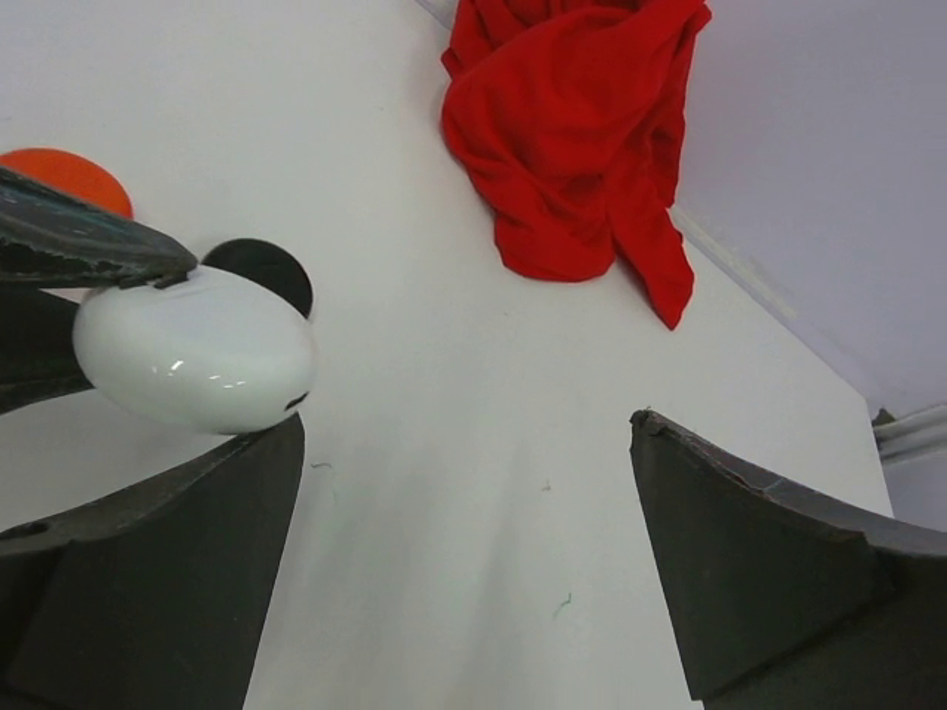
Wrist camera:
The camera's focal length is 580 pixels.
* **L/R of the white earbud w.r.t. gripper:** left
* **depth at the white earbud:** 11 cm
